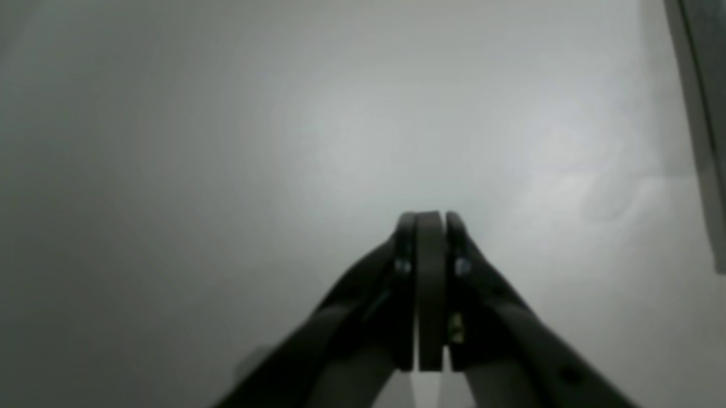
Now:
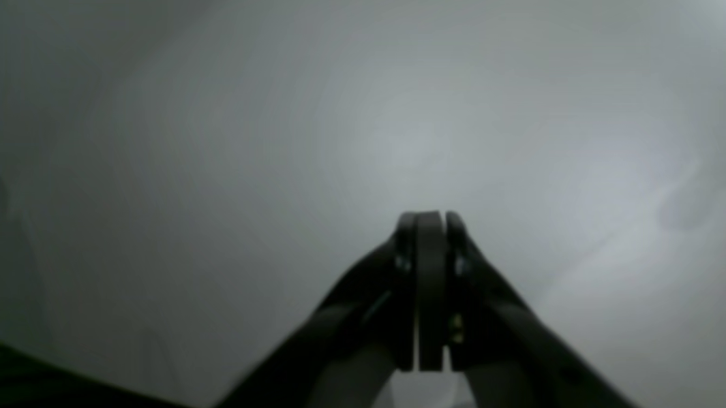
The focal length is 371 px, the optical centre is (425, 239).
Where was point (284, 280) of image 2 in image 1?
[136, 360]
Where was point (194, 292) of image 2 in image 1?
[37, 388]
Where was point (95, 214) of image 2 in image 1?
out of view
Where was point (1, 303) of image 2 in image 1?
out of view
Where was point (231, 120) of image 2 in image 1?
[45, 175]
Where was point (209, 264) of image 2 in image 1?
[48, 353]
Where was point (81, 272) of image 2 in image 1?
out of view
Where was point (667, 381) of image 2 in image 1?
hidden
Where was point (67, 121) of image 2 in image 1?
out of view
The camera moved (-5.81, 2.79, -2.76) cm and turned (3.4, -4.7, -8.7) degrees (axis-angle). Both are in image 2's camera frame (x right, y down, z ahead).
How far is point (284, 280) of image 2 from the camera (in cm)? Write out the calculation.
In image 1: (136, 360)
Lens distortion: small
Corrected for the turn = (136, 360) rotated by (-3.4, 4.7, 8.7) degrees = (162, 335)
Shift in x = 162 − 284 = -122 px
Pixels from centre = 162 − 425 = -263 px
Depth = (focal length × move right − pixels from centre × move ahead) / shift = (371 × (-5.81) − (-263) × (-2.76)) / (-122) = (-2155.51 − 725.88) / (-122) = -2881.39 / (-122) = 23.6 cm
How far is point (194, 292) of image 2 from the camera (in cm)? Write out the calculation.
In image 1: (37, 388)
Lens distortion: too large to triangulate
Depth ≈ 24.1 cm
